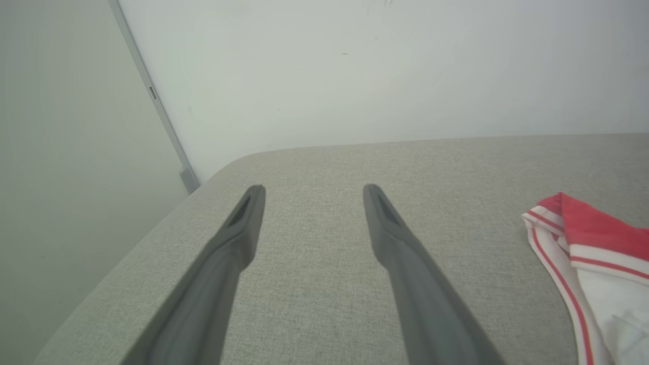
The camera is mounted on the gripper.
1. Calculate the distance from pixel column 132, row 330 to pixel column 515, row 189. Measure in centimeters. Tell me briefly.
I'd say 44.7 centimetres.
2. Can you tell how far pixel column 132, row 330 is from the camera? Measure in centimeters. Tell me briefly.
I'd estimate 23.2 centimetres.
3. Find the depth of pixel column 142, row 143. Measure in centimeters. Tell me briefly.
It's 75.1 centimetres away.
4. What is the distance between the camera and pixel column 110, row 196? Measure in centimeters. Tell me briefly.
Its depth is about 66.3 centimetres.
